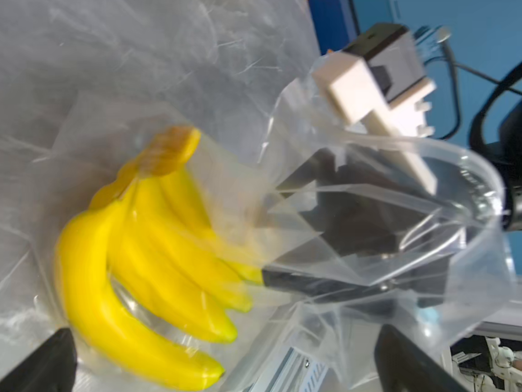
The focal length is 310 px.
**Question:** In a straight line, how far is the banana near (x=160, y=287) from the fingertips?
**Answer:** roughly 5.7 inches

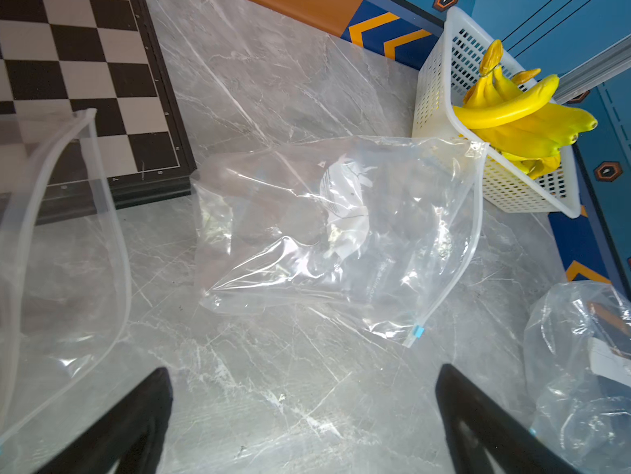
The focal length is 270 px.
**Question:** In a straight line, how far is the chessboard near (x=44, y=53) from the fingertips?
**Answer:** roughly 12.9 inches

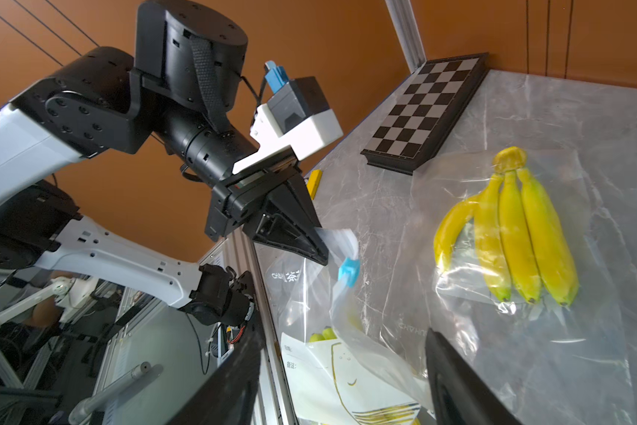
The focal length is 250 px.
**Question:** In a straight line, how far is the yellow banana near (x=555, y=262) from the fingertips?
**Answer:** roughly 12.3 inches

